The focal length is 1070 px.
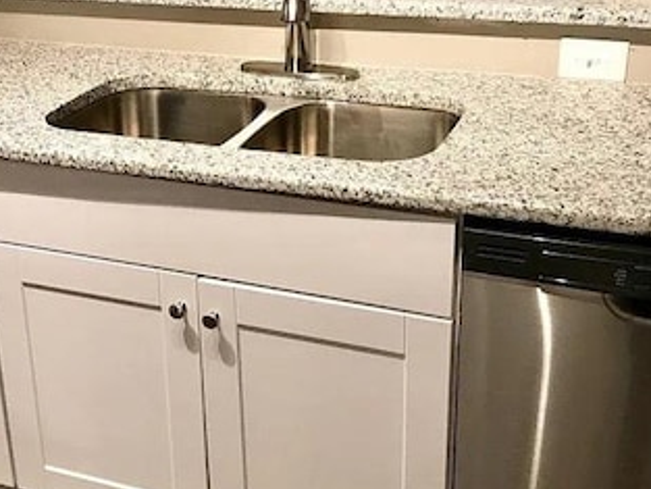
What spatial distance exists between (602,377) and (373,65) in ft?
3.02

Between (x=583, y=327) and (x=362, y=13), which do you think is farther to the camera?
(x=362, y=13)

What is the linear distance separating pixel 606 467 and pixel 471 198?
0.48 metres

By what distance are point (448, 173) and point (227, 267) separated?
415 mm

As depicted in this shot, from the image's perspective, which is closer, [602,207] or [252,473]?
[602,207]

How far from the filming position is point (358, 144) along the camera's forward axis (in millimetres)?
2199

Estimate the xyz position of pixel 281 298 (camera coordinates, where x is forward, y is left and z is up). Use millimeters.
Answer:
(1825, 75, -92)

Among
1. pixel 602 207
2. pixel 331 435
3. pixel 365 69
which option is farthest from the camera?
pixel 365 69

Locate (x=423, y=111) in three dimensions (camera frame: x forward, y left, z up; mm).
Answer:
(2128, -190, 261)

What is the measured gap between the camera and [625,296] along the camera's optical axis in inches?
62.4

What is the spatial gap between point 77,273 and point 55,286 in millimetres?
65

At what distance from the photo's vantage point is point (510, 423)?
175cm

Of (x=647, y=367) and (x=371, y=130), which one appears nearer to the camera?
(x=647, y=367)

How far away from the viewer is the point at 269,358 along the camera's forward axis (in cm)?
189

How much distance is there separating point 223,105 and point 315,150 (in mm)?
222

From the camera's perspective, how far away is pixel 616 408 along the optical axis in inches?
65.6

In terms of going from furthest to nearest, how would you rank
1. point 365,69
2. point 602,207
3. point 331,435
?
point 365,69
point 331,435
point 602,207

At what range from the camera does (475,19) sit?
7.11 feet

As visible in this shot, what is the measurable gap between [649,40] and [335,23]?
24.7 inches

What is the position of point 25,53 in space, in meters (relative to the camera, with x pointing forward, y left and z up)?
(2.46, 0.70, 0.45)

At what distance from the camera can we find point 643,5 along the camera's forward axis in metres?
2.12

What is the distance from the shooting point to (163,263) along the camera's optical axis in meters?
1.89

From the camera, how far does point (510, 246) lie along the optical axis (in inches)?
63.9
